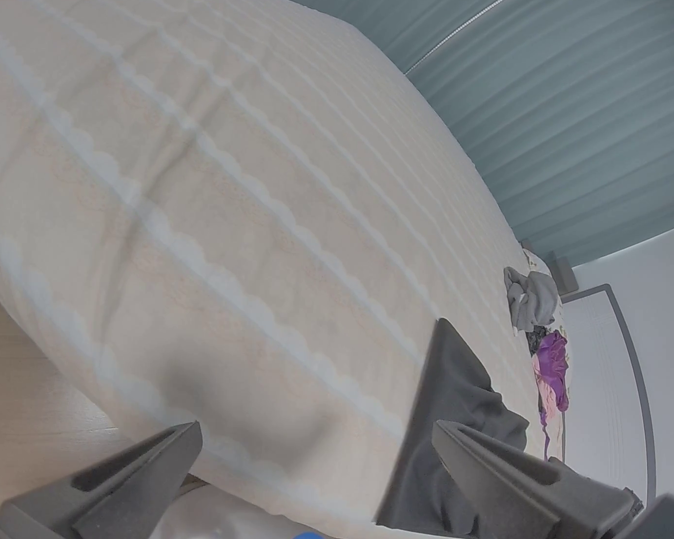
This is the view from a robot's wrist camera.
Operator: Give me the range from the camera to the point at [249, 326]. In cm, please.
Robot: Somewhere near 14.1cm.
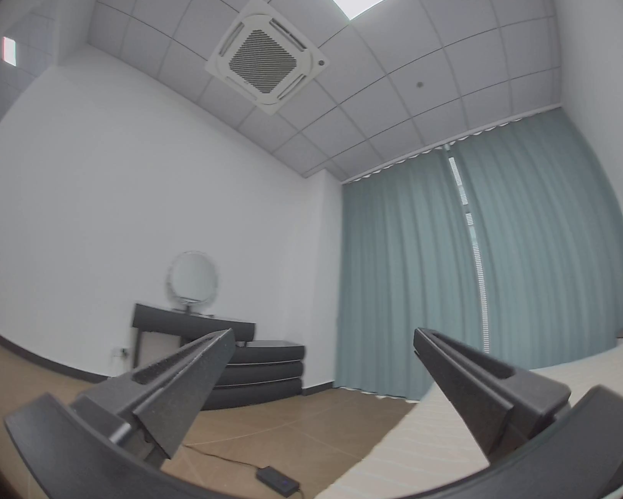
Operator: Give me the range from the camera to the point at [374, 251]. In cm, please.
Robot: Somewhere near 237.9cm.
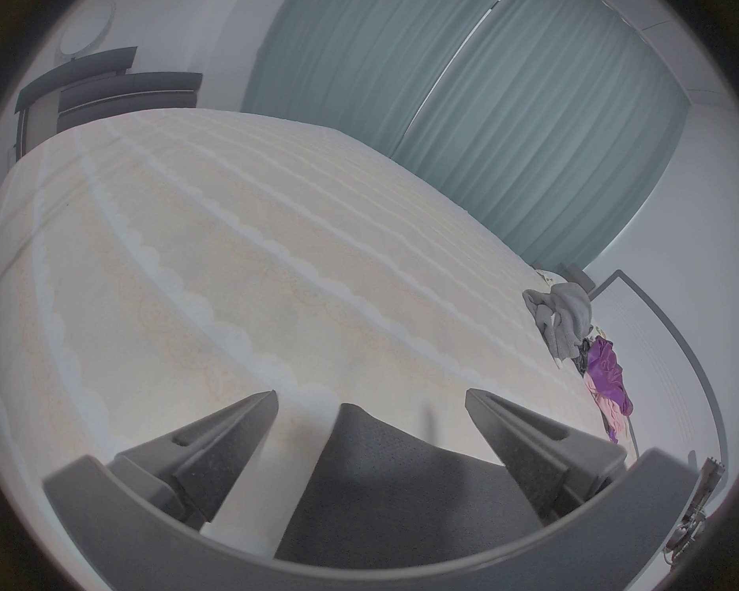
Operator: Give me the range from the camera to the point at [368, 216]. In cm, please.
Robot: Somewhere near 27.4cm.
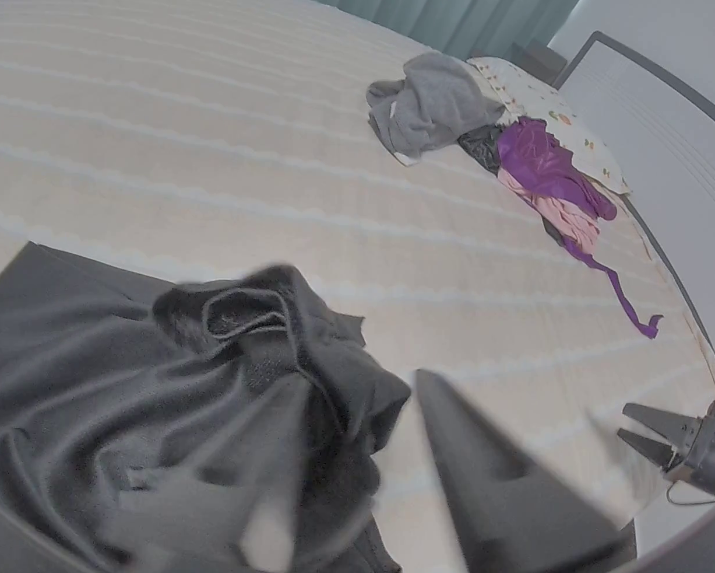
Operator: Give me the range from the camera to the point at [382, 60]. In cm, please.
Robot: Somewhere near 60.9cm.
